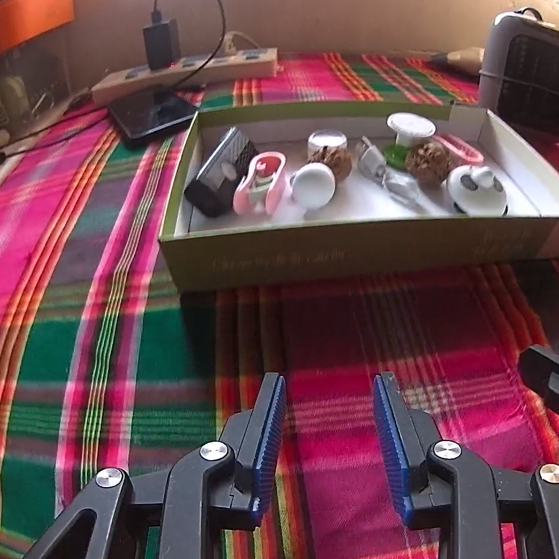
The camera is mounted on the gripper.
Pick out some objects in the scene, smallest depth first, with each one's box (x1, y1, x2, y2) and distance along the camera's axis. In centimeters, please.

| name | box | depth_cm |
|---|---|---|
| white round ball | [290, 163, 336, 210] | 19.3 |
| pink plastic clip | [233, 152, 286, 215] | 19.4 |
| brown pine cone | [309, 147, 353, 183] | 20.3 |
| brown pine cone | [405, 141, 450, 186] | 21.0 |
| pink plastic clip | [434, 133, 484, 166] | 23.8 |
| black smartphone | [108, 87, 198, 148] | 28.3 |
| black power adapter | [143, 9, 181, 70] | 33.2 |
| white power strip | [91, 48, 277, 106] | 36.1 |

